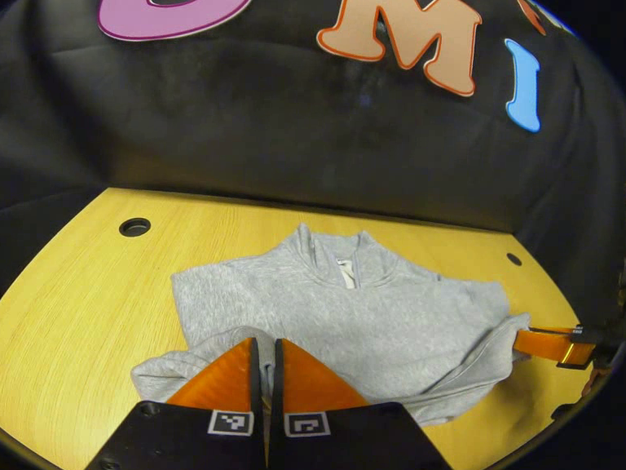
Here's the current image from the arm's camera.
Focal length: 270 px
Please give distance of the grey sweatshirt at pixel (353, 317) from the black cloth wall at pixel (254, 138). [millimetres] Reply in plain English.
The distance separating the grey sweatshirt at pixel (353, 317) and the black cloth wall at pixel (254, 138) is roughly 316 mm.
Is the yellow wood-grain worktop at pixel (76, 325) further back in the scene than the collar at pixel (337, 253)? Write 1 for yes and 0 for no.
0
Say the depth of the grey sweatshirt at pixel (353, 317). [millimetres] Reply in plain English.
The distance from the camera to the grey sweatshirt at pixel (353, 317) is 276 mm.
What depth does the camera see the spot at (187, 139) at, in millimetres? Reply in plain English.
The spot at (187, 139) has a depth from the camera of 348 mm.
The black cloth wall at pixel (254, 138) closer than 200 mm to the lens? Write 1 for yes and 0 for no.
0
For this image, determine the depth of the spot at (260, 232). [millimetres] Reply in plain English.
The spot at (260, 232) has a depth from the camera of 388 mm.
